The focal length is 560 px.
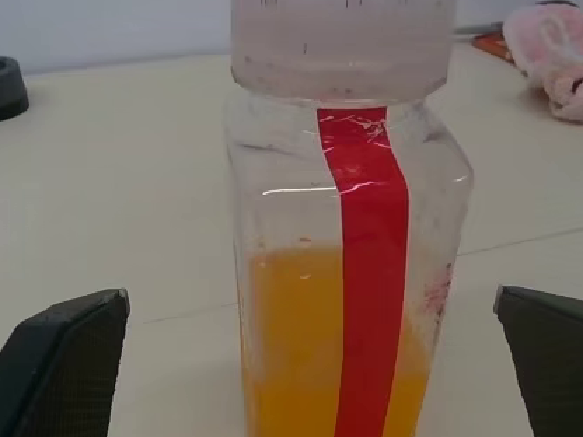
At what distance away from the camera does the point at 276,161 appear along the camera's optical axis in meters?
0.096

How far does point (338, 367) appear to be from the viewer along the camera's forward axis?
112 mm

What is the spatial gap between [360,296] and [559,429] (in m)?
0.039

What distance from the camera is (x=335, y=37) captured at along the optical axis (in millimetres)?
84

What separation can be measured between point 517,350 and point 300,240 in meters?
0.041

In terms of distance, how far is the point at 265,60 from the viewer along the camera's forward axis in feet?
0.294

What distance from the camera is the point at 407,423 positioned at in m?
0.125

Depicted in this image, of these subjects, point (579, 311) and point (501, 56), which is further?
point (501, 56)

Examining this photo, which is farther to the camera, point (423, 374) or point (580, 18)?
point (580, 18)

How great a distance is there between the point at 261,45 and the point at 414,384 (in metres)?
0.076

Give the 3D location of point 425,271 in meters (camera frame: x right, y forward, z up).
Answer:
(0.025, 0.105, -0.010)

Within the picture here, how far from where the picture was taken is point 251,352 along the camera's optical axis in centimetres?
11.4

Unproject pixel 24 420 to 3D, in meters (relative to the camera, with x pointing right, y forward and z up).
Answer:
(-0.030, 0.059, -0.023)

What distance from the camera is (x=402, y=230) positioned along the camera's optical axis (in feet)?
0.323

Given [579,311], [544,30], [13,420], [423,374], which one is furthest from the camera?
[544,30]

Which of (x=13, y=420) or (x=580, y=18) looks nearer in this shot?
(x=13, y=420)

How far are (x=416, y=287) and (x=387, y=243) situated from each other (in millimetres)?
13

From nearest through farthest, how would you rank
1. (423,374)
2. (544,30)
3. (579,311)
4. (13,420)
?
1. (13,420)
2. (579,311)
3. (423,374)
4. (544,30)

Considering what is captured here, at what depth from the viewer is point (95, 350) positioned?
83 millimetres

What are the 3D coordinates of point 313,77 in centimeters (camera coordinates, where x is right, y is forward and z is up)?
(0.3, 8.8, 2.2)

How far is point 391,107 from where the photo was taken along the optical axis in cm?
9.4

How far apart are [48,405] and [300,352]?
0.055 metres

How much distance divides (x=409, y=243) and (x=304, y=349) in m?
0.029
